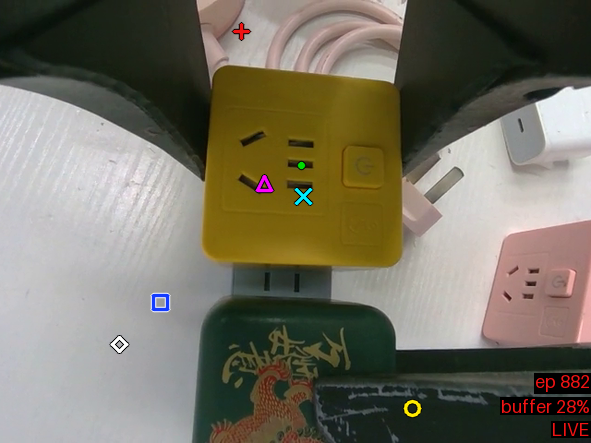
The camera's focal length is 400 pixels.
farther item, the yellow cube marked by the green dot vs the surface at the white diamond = The surface at the white diamond
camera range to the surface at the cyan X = 0.111m
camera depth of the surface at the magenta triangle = 0.110m
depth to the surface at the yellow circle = 0.088m
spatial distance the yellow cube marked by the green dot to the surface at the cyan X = 0.009m
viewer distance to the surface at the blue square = 0.188m
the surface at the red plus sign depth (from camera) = 0.217m
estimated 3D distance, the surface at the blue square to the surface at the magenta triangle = 0.106m
